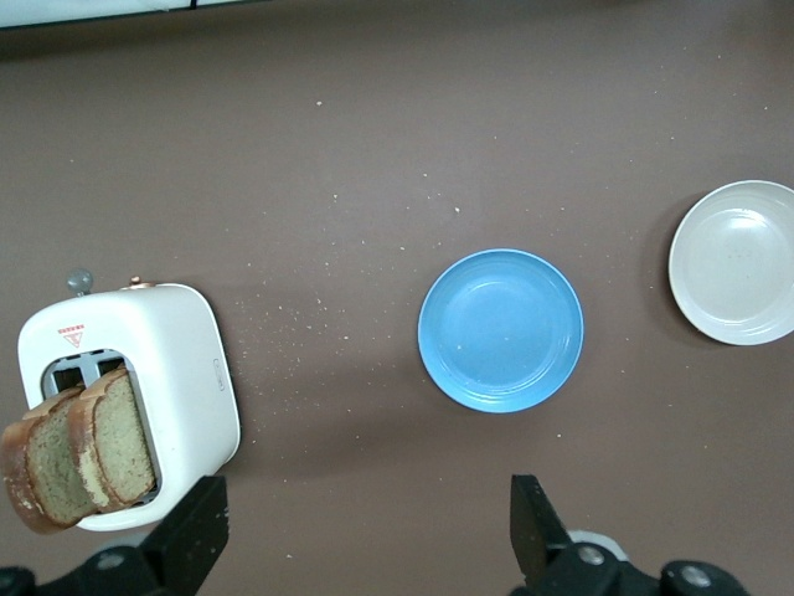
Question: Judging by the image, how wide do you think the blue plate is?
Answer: 8 inches

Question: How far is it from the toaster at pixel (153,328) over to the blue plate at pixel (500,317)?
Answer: 15 inches

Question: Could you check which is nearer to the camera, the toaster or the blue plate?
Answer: The toaster

